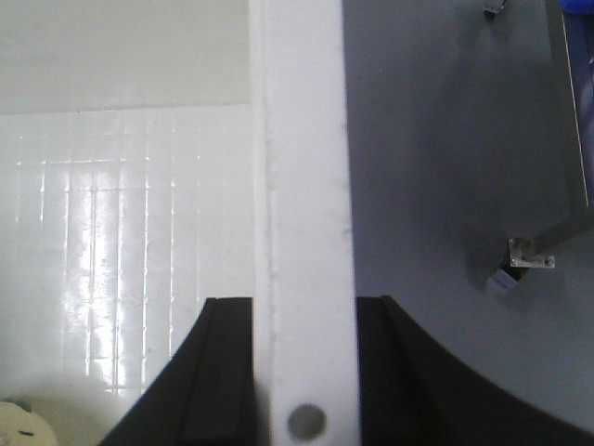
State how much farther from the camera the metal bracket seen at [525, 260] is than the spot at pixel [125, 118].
73 cm.
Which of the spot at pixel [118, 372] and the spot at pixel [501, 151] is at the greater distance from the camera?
The spot at pixel [501, 151].
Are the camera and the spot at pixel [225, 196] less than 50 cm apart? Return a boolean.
True
